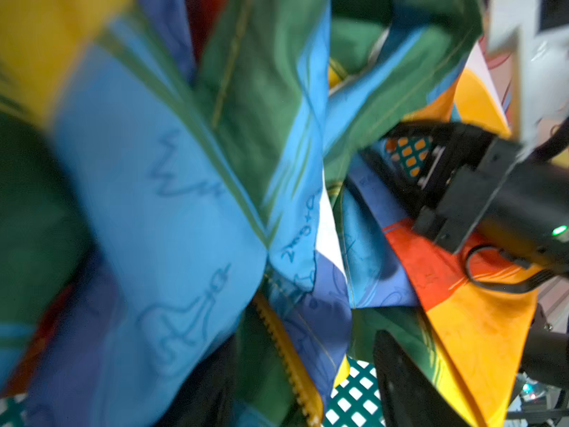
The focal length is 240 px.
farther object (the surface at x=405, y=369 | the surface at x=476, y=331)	The surface at x=476, y=331
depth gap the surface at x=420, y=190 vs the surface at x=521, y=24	5.5cm
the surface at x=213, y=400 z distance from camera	7.6cm
